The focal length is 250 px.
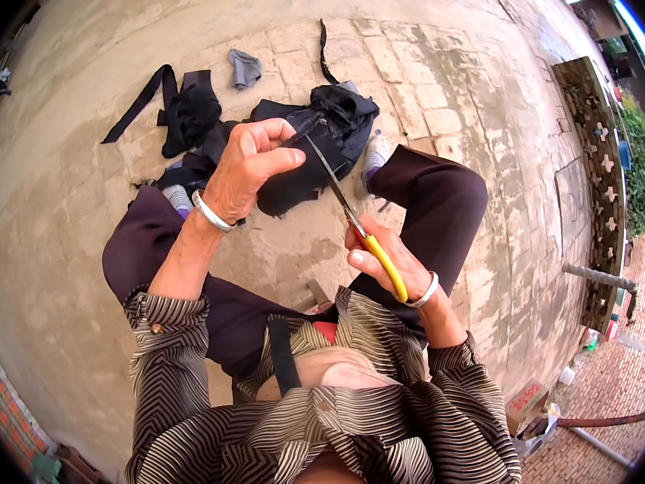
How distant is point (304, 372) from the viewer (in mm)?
321

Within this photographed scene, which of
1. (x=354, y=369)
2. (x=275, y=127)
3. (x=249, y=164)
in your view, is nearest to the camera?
(x=249, y=164)

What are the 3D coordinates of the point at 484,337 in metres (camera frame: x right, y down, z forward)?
(0.895, 0.530, 1.084)

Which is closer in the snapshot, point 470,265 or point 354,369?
point 354,369

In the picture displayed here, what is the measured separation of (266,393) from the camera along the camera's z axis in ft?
1.11

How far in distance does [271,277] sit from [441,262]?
0.54m

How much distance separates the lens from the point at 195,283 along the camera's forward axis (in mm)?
259

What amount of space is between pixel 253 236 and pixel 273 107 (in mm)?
408

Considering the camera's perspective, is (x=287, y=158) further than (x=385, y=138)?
No

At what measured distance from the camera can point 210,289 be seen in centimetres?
37.4

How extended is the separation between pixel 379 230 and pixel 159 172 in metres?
0.74

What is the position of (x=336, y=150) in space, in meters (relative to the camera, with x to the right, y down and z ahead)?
(0.014, -0.094, 0.245)

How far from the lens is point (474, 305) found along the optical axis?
100.6cm

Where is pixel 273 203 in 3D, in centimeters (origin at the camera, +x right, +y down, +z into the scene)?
(-15.1, -11.7, 74.8)

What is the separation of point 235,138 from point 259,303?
0.28 metres

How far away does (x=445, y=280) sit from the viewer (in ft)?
1.37

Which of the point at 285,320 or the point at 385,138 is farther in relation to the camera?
the point at 385,138

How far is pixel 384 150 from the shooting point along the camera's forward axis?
0.75 meters

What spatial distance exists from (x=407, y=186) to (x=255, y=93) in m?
0.59

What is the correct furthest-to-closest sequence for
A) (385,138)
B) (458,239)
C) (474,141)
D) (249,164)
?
1. (474,141)
2. (385,138)
3. (458,239)
4. (249,164)

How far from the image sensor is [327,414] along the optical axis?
20.0 cm

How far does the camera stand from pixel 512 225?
1.02 m

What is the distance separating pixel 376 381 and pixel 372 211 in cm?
59.9
